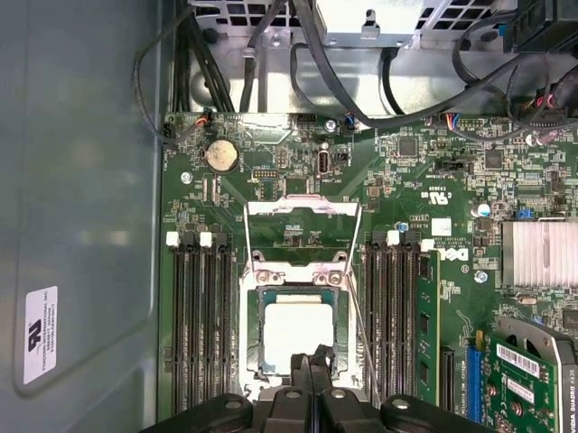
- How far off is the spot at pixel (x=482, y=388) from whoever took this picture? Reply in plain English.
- Roughly 223 millimeters.
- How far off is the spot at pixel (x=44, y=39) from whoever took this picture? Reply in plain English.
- Roughly 127 millimeters.
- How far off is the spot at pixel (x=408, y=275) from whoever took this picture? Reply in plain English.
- Roughly 233 millimeters.
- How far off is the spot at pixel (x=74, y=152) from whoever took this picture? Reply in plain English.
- Roughly 145 millimeters.
